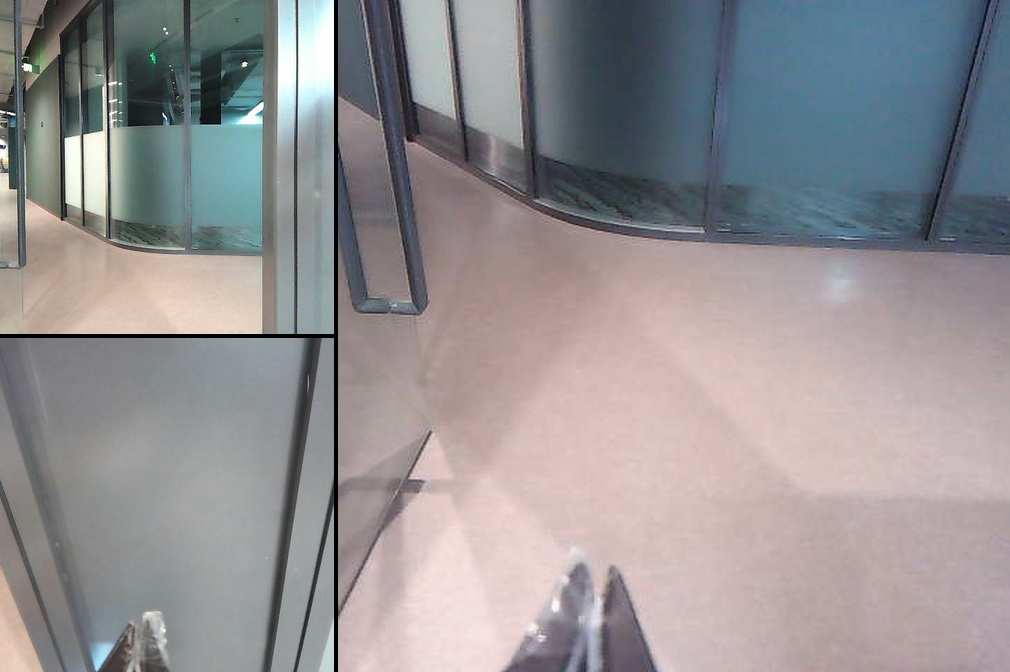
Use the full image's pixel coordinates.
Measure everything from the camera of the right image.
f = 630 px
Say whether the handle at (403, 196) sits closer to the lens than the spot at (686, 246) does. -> yes
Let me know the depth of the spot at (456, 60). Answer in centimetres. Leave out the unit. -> 294
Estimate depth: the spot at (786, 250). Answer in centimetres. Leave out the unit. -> 270
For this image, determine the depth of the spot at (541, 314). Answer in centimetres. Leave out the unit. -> 209
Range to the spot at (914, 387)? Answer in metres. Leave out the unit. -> 1.83
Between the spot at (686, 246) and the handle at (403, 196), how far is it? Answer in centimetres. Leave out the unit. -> 166
